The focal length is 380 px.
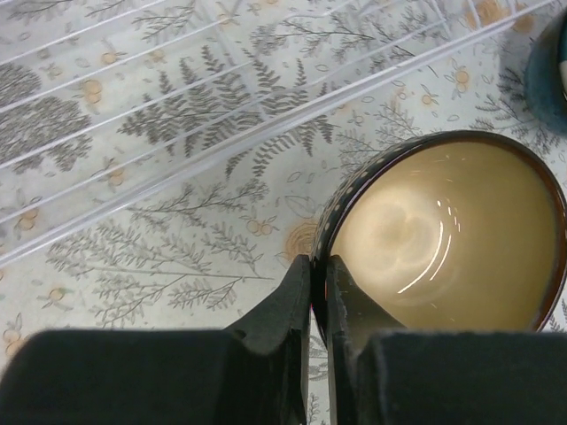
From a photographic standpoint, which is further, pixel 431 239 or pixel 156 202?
pixel 156 202

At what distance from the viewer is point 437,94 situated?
32.2 centimetres

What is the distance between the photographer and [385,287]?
177 millimetres

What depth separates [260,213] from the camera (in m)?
0.297

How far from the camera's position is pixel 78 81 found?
283mm

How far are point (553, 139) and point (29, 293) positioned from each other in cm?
44.7

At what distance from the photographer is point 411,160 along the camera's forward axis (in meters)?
0.159

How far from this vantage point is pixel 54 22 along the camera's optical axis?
0.927 feet

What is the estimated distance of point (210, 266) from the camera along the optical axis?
290 millimetres

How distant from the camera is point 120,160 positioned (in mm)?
285

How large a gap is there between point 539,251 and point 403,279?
2.37 inches

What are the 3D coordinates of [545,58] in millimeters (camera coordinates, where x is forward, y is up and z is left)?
(274, 118, -200)

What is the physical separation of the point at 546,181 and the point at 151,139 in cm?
25.0

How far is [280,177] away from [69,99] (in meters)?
0.156

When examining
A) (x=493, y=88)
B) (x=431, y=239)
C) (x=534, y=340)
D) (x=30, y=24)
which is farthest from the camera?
(x=493, y=88)

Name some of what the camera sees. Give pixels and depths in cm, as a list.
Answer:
- worktop (208, 257): 29.0 cm

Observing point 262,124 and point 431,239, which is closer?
point 431,239

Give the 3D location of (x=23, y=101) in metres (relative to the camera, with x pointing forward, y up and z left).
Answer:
(0.278, 0.076, 0.176)
